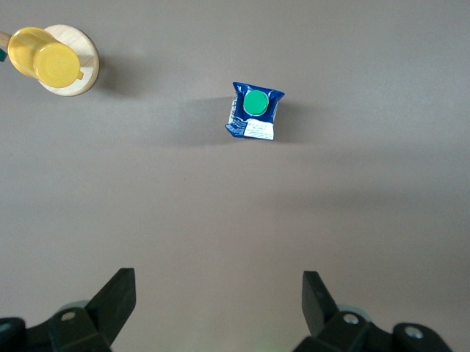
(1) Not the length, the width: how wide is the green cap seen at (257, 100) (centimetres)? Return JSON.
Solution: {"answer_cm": 3.2}
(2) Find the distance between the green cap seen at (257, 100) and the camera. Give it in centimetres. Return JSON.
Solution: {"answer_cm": 36.7}
